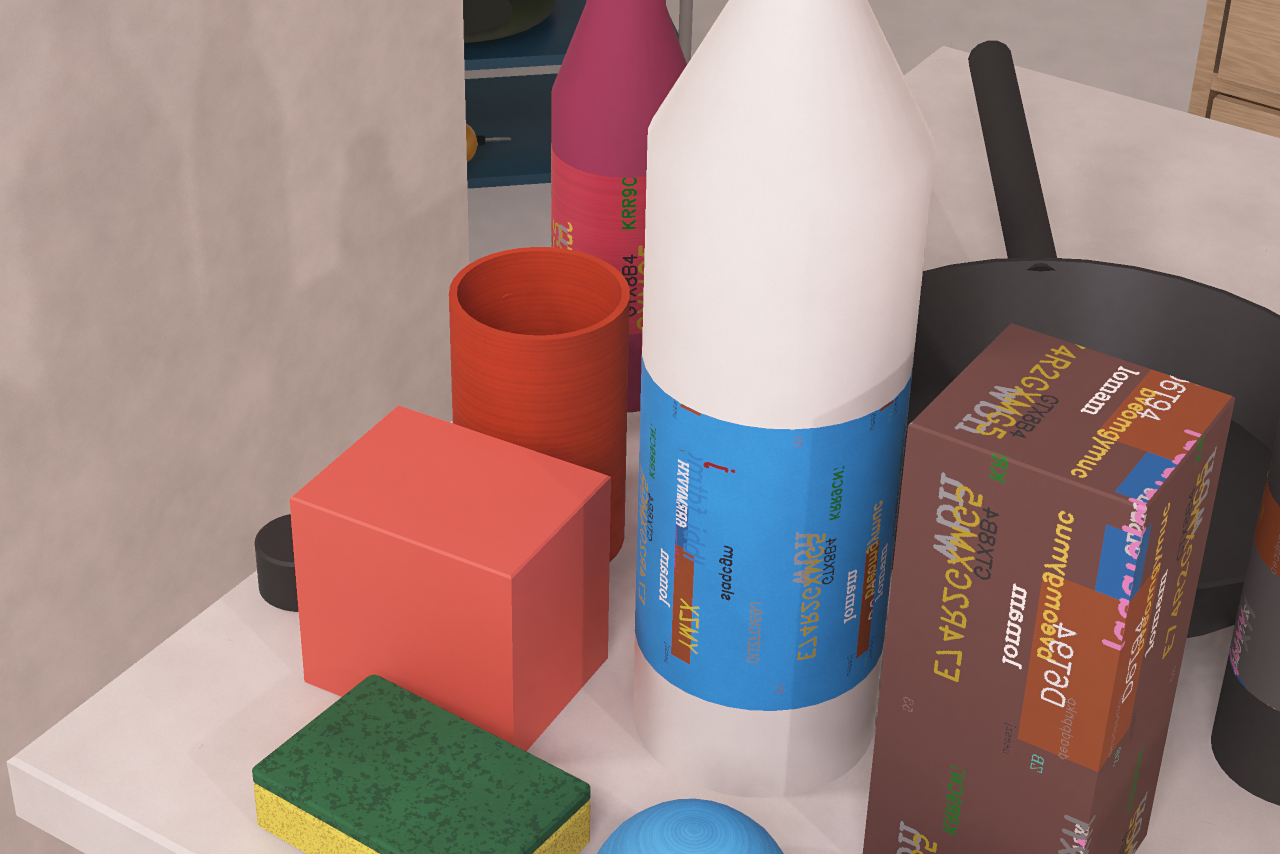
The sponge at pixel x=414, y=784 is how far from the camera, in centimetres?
approx. 74.8 cm
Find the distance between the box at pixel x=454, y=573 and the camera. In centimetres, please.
approx. 76.0 cm
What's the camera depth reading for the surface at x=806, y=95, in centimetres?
approx. 65.1 cm
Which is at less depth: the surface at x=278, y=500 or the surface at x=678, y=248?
the surface at x=678, y=248
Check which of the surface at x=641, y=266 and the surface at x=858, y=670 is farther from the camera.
the surface at x=641, y=266
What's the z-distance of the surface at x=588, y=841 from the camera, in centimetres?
approx. 76.2 cm
